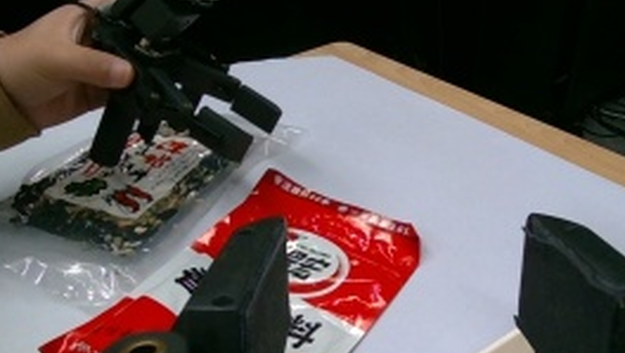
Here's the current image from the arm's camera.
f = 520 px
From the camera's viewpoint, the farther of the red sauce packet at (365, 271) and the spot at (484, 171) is the spot at (484, 171).
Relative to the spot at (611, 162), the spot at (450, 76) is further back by 128.1 cm.
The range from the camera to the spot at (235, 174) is 46.8 cm.
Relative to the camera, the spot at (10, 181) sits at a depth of 50.5 cm.
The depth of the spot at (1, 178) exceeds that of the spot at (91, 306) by 15.3 cm.
